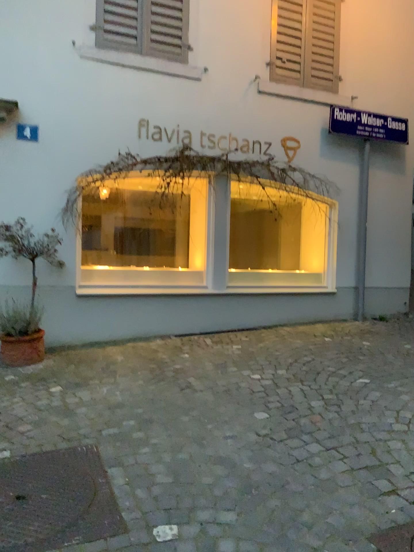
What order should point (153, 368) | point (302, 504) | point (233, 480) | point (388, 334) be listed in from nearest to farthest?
point (302, 504) < point (233, 480) < point (153, 368) < point (388, 334)

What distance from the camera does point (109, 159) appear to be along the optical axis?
4746 millimetres

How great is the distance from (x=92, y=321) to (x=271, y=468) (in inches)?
114

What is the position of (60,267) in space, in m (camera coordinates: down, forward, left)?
(-0.03, 4.65, 1.48)

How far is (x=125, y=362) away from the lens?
3994 mm

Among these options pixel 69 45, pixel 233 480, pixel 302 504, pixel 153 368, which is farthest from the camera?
pixel 69 45

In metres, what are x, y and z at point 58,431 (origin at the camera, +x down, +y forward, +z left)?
(0.95, 2.70, 0.87)

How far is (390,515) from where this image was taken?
199cm

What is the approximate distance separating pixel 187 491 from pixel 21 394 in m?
1.67

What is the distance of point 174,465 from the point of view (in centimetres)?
235

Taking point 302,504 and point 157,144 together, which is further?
point 157,144

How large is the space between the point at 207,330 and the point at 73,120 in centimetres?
257

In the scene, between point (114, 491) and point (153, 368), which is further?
point (153, 368)

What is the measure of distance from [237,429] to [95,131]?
3331 millimetres

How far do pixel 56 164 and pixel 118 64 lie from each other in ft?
4.08

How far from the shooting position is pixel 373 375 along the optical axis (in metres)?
3.60

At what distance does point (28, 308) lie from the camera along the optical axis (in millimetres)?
4152

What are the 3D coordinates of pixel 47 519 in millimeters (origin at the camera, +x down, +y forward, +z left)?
(1053, 1931, 669)

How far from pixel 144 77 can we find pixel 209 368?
3.13 m

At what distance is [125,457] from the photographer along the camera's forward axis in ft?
7.96

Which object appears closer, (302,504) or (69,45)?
(302,504)

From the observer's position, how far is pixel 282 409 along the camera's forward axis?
9.93ft

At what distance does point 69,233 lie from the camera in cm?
466
